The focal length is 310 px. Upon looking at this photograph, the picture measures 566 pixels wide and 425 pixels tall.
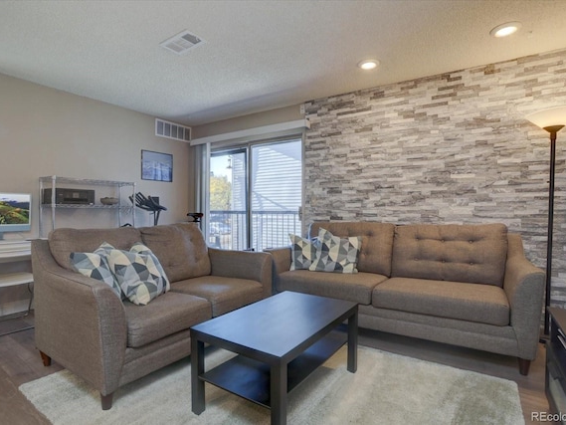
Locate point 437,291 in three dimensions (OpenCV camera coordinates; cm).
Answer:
(110, 56, 226)

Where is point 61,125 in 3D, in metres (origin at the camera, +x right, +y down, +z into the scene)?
(-2.46, -0.96, 3.44)

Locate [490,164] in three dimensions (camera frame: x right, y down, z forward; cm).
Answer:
(187, -43, 286)

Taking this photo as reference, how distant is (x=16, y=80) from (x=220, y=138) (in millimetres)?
2255

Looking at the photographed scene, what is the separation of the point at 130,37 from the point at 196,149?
2533 millimetres

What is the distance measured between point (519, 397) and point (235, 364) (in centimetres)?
155

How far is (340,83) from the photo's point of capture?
329cm

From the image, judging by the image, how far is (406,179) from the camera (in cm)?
325

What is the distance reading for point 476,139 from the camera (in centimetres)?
292

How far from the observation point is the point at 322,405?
1628 millimetres

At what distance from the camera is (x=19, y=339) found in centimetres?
248

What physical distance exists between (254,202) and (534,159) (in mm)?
3069

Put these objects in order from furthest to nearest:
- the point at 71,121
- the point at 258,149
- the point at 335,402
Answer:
the point at 258,149 > the point at 71,121 > the point at 335,402

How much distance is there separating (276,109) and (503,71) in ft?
7.91

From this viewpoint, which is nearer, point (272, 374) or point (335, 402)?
point (272, 374)

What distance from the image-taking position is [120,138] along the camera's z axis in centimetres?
400

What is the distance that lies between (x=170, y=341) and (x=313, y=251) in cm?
155

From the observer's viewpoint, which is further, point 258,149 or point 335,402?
point 258,149

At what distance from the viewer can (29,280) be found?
2.69 m

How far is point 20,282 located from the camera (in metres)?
2.63

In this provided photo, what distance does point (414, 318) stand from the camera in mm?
2267

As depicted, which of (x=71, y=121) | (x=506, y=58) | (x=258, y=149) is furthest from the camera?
(x=258, y=149)

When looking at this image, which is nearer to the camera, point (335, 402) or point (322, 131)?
point (335, 402)
